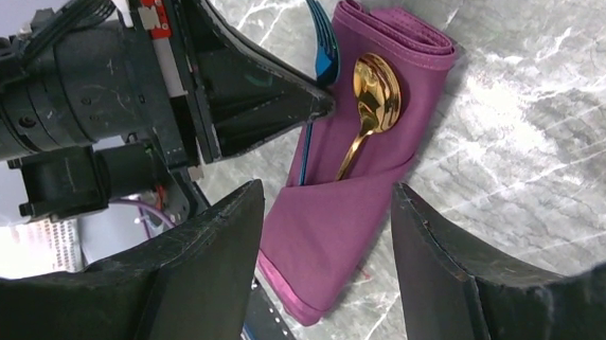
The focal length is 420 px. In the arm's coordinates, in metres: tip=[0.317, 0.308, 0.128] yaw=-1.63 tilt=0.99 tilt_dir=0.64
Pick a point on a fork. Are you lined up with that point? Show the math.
Fork: at (327, 64)
Going straight down, the gripper lands at: (475, 147)
Error right in the image ≈ -0.081 m
Error up in the image ≈ 0.045 m
Image right, in the arm's axes = (cos(yaw), sin(yaw)) = (cos(-1.63), sin(-1.63)) = (-0.059, -0.998)
Image up, in the arm's axes = (-sin(yaw), cos(yaw)) = (0.998, -0.059)
Move = error right × image right + error up × image up = -0.081 × (-0.059, -0.998) + 0.045 × (0.998, -0.059) = (0.050, 0.078) m
New position = tip + move = (0.317, 0.308) + (0.050, 0.078) = (0.367, 0.386) m
Length of the move = √(0.050² + 0.078²) = 0.093 m
Lined up (within 0.02 m)? 0.093 ≥ 0.02, so no
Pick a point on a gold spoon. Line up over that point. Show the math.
Gold spoon: at (375, 79)
Going straight down, the gripper lands at: (475, 147)
Error right in the image ≈ -0.047 m
Error up in the image ≈ 0.036 m
Image right, in the arm's axes = (cos(yaw), sin(yaw)) = (cos(-1.63), sin(-1.63)) = (-0.059, -0.998)
Image up, in the arm's axes = (-sin(yaw), cos(yaw)) = (0.998, -0.059)
Move = error right × image right + error up × image up = -0.047 × (-0.059, -0.998) + 0.036 × (0.998, -0.059) = (0.039, 0.045) m
New position = tip + move = (0.317, 0.308) + (0.039, 0.045) = (0.356, 0.353) m
Length of the move = √(0.039² + 0.045²) = 0.060 m
Lined up before the move (within 0.02 m)? 0.060 ≥ 0.02, so no
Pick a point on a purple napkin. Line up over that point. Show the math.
Purple napkin: at (321, 227)
Going straight down, the gripper lands at: (475, 147)
Error right in the image ≈ -0.104 m
Error up in the image ≈ -0.069 m
Image right, in the arm's axes = (cos(yaw), sin(yaw)) = (cos(-1.63), sin(-1.63)) = (-0.059, -0.998)
Image up, in the arm's axes = (-sin(yaw), cos(yaw)) = (0.998, -0.059)
Move = error right × image right + error up × image up = -0.104 × (-0.059, -0.998) + (-0.069) × (0.998, -0.059) = (-0.063, 0.108) m
New position = tip + move = (0.317, 0.308) + (-0.063, 0.108) = (0.254, 0.416) m
Length of the move = √((-0.063)² + 0.108²) = 0.125 m
Lined up before the move (within 0.02 m)? 0.125 ≥ 0.02, so no
